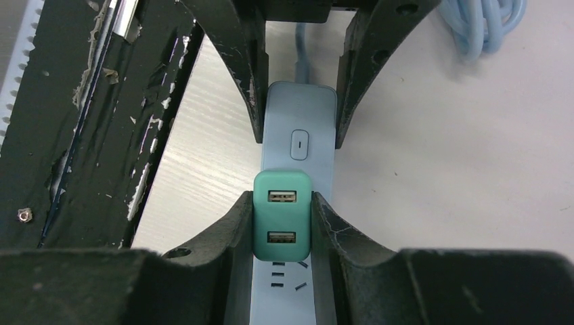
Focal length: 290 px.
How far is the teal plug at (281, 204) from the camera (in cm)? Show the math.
True size ~ 4.0 cm
Opposite edges: (280, 261), (283, 170)
Size in the image = sqrt((283 - 280)**2 + (261 - 170)**2) = 91 px
Depth = focal length * true size / size in the image = 290 * 4.0 / 91 = 12.7 cm
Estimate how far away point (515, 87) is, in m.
0.21
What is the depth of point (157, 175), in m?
0.23
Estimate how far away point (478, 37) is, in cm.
17.8
